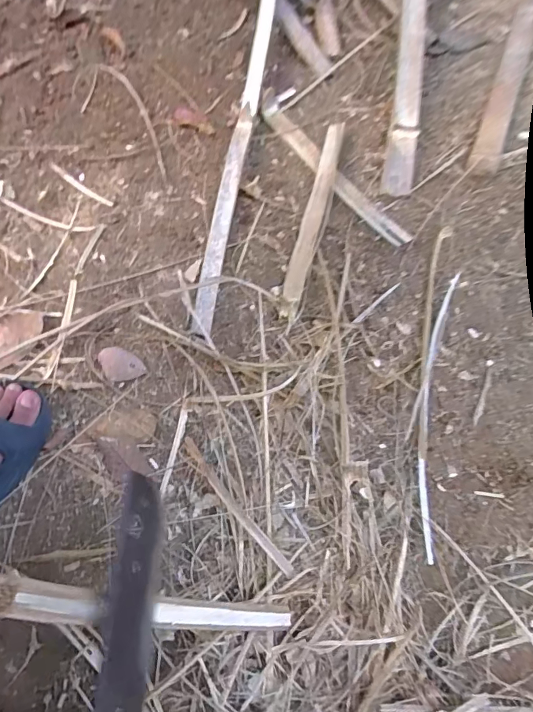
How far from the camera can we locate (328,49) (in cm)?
83.7

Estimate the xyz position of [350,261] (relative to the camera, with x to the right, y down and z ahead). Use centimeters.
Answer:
(11.8, -13.3, 68.3)

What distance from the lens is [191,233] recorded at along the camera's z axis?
67.6cm

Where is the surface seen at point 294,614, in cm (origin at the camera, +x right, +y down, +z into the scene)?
(3.2, 29.5, 49.4)

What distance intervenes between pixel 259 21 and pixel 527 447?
30.92 inches

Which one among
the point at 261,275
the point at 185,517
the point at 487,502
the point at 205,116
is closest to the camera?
the point at 185,517

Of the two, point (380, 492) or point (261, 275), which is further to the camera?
point (261, 275)

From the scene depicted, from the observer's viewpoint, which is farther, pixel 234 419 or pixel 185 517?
pixel 234 419

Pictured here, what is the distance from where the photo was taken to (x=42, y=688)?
1.446 feet

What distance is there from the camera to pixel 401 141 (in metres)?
0.74

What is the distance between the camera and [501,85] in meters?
0.82

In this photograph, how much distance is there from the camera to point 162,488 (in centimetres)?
53.2

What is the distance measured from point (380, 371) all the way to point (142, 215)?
1.342 feet

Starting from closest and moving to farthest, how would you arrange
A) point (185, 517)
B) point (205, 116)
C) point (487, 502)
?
point (185, 517)
point (487, 502)
point (205, 116)

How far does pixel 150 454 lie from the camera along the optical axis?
1.807ft

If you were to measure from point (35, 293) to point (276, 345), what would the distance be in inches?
13.29

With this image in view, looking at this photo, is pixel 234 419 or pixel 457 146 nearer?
pixel 234 419

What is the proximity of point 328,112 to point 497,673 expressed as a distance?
0.82 meters

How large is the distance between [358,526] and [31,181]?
67.4 centimetres

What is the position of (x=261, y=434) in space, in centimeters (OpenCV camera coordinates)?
(-0.7, 10.1, 57.0)

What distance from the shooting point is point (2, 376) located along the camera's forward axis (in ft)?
1.85

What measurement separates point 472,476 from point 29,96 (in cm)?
88.5

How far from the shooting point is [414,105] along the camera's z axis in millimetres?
764
